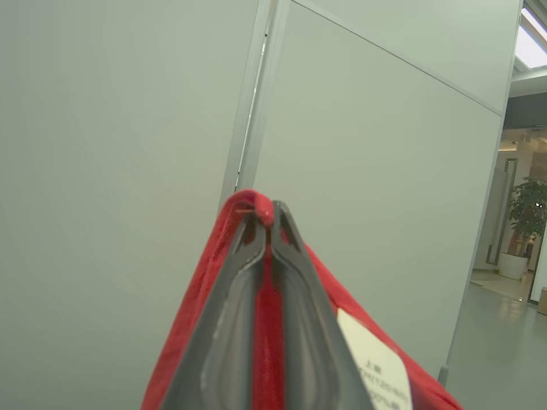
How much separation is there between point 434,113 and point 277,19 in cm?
52.7

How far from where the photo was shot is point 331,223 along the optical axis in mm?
704

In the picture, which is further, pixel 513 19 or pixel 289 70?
pixel 513 19

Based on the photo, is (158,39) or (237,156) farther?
(237,156)

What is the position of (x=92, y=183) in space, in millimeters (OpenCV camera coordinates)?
(-301, -36, 442)

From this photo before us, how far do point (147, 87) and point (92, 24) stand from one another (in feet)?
0.396

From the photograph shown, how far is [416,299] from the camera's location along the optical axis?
2.982ft

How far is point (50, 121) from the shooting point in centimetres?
39.8

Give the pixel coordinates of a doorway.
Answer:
(531, 216)

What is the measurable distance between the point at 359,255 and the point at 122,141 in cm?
62.8

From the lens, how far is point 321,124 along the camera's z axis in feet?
2.088

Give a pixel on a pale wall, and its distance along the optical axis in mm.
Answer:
(64, 171), 419 mm

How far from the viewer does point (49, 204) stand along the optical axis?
1.359 feet

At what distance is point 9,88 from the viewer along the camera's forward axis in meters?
0.365

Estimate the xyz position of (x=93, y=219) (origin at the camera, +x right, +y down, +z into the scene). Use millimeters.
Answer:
(-304, 25, 452)

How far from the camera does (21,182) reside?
1.280ft

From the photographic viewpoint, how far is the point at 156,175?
0.496 meters

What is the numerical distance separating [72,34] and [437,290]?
116.0cm

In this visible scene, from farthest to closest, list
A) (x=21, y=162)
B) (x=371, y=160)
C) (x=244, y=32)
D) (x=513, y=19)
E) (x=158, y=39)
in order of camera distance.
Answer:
(x=513, y=19)
(x=371, y=160)
(x=244, y=32)
(x=158, y=39)
(x=21, y=162)
